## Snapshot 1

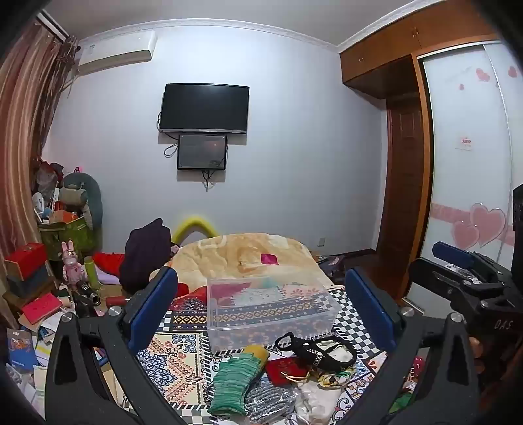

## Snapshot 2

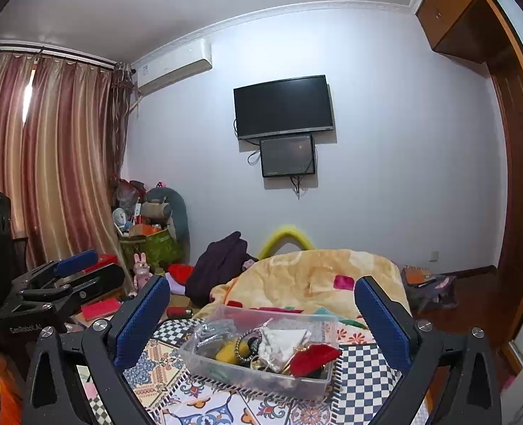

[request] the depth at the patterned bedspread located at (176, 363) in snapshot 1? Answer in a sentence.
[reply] The patterned bedspread located at (176, 363) in snapshot 1 sits about 26.1 cm away.
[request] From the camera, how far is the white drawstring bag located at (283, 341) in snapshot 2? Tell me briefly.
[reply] Around 33.6 cm.
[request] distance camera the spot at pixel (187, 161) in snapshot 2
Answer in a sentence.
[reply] I'd say 188.3 cm.
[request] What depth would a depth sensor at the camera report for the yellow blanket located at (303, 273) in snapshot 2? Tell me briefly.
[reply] Close to 90.5 cm.
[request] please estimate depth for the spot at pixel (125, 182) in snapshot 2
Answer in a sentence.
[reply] It's about 188.1 cm away.
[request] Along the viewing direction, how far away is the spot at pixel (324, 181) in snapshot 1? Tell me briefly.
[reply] 196.8 cm or so.
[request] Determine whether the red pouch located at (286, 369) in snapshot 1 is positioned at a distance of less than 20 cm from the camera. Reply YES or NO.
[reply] NO
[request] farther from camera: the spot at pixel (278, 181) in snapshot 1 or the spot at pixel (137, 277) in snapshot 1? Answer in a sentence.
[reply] My answer is the spot at pixel (278, 181) in snapshot 1.
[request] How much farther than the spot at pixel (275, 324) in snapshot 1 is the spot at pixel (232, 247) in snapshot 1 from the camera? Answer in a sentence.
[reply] The spot at pixel (232, 247) in snapshot 1 is 66.9 cm farther back.
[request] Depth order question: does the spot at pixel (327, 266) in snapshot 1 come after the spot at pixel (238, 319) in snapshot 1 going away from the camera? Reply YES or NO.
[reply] YES
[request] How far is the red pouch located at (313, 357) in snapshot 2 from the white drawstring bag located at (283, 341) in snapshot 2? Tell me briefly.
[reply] Roughly 7.4 cm.
